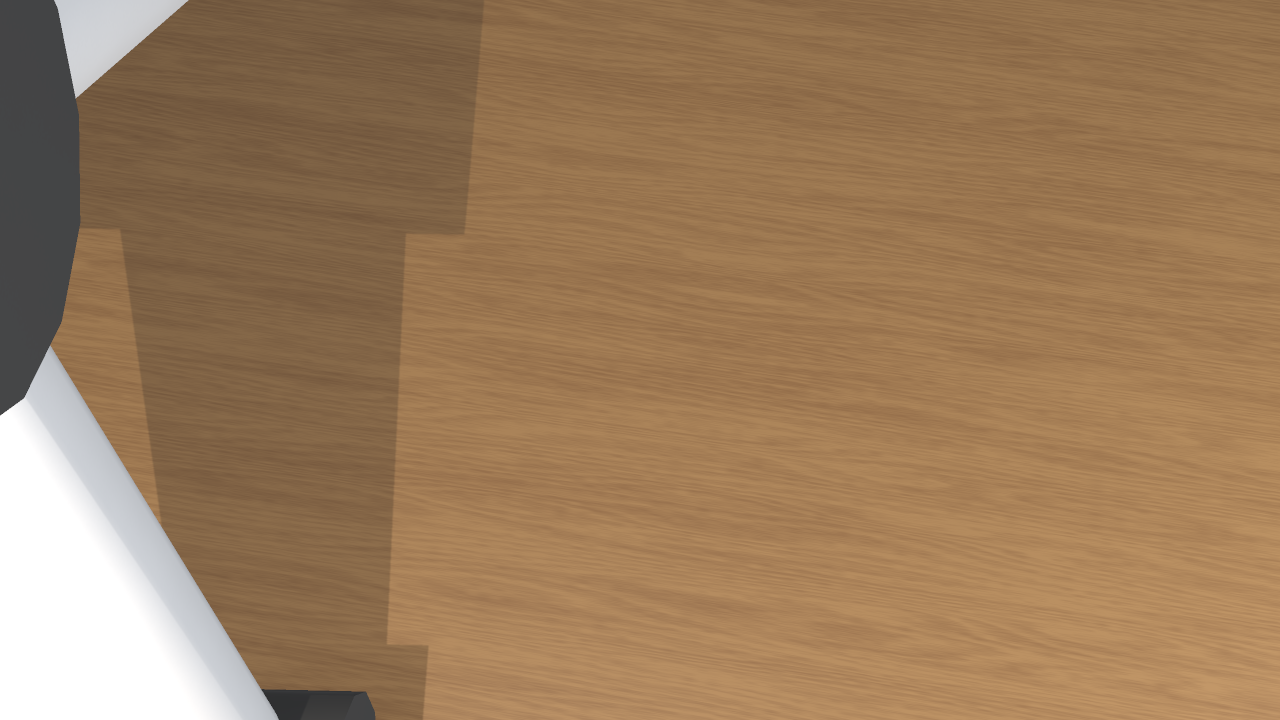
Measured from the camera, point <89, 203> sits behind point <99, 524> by 48.2 centimeters.
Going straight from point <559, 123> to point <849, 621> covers 33.2 centimeters.
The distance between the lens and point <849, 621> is 72.9 centimeters.
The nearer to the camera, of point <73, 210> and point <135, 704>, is point <73, 210>.
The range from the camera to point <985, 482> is 75.6 centimeters.
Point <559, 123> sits 84.2 centimeters from the camera.
